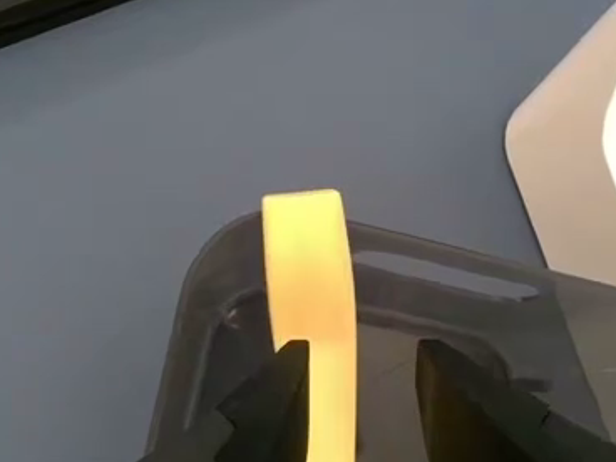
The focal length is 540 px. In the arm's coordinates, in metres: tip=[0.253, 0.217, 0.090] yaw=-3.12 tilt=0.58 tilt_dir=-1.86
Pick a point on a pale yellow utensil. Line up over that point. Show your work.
Pale yellow utensil: at (315, 322)
Where the gripper would land: (347, 362)
Offset right in the image ≈ -0.008 m
Offset up in the image ≈ 0.008 m
Image right, in the arm's axes = (cos(yaw), sin(yaw)) = (cos(-3.12), sin(-3.12)) = (-1.000, -0.022)
Image up, in the arm's axes = (-sin(yaw), cos(yaw)) = (0.022, -1.000)
Move = offset right * image right + offset up * image up = -0.008 * (-1.000, -0.022) + 0.008 * (0.022, -1.000) = (0.008, -0.008) m
Target = tip + move = (0.253, 0.217) + (0.008, -0.008) = (0.261, 0.209) m
Distance to move = sqrt(0.008^2 + (-0.008)^2) = 0.011 m
Lined up before moving (within 0.02 m)? 0.011 < 0.02, so yes
